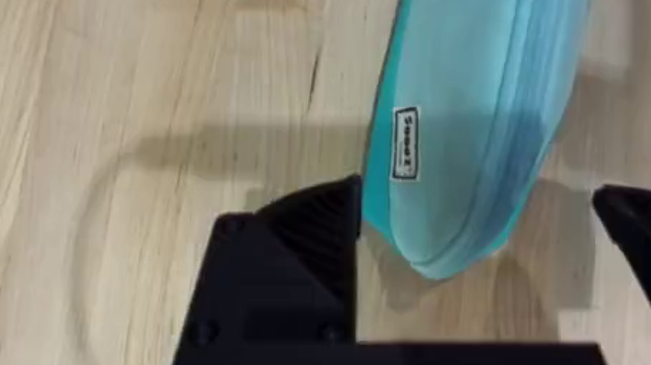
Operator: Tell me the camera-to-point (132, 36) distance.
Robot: 0.278 metres.
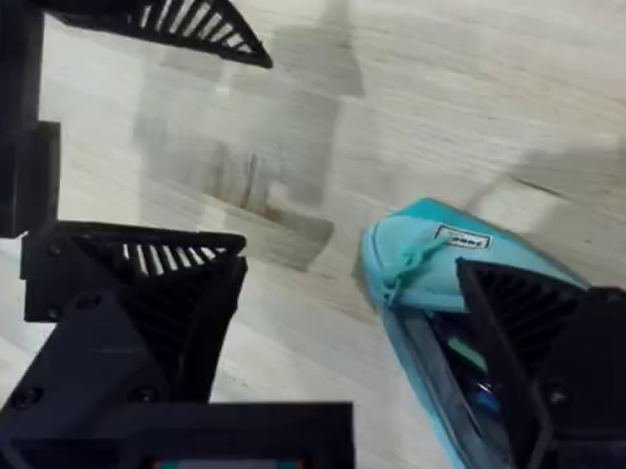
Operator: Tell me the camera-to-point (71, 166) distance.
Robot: 0.476 metres.
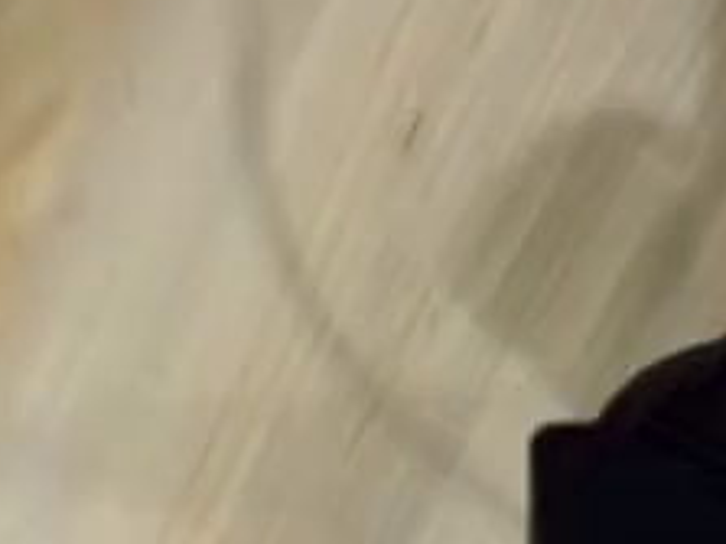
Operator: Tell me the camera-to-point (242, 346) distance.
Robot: 0.347 metres.
